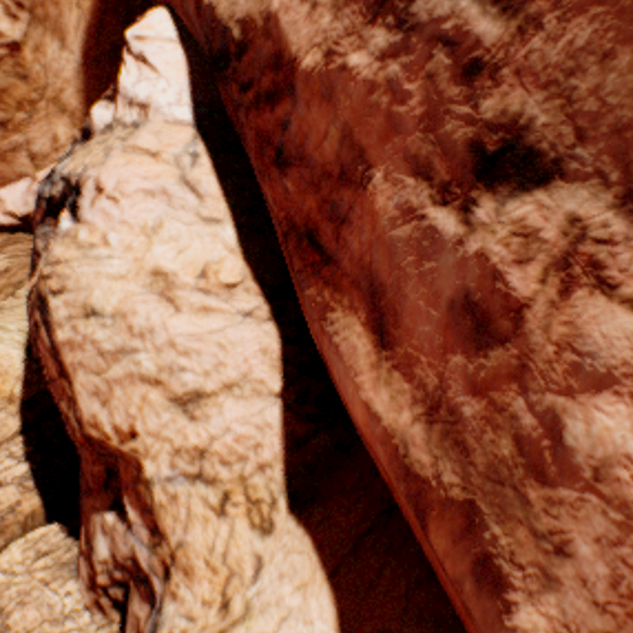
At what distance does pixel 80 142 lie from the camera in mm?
3986

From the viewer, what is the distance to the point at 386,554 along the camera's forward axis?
9.44 ft

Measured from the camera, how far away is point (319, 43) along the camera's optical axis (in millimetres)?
2597

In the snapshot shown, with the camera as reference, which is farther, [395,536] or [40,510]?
[40,510]

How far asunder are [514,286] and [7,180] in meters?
5.27

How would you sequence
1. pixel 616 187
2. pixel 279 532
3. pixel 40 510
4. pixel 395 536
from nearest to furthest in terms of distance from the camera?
pixel 616 187 < pixel 395 536 < pixel 279 532 < pixel 40 510

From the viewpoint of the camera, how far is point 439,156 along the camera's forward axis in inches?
86.0

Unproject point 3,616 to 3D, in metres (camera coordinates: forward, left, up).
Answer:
(3.95, 1.61, -1.50)

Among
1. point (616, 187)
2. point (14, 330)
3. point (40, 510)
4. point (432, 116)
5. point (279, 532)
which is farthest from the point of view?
point (14, 330)

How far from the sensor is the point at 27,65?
220 inches

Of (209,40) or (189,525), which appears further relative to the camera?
(209,40)

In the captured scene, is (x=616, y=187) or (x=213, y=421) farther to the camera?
(x=213, y=421)

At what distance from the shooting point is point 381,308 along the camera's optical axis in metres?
2.48

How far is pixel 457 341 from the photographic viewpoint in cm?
215

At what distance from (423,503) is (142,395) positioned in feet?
4.83

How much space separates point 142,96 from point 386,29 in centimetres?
190

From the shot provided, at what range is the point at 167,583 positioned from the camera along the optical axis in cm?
336

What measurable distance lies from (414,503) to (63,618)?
2413 millimetres

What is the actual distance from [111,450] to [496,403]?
204 cm

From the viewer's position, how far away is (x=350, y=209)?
265 cm

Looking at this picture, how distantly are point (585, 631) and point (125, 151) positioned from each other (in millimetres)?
2837

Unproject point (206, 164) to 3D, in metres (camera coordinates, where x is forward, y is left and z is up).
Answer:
(3.56, 0.55, 0.79)

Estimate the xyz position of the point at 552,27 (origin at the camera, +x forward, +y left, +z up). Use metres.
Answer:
(1.79, -0.63, 0.78)
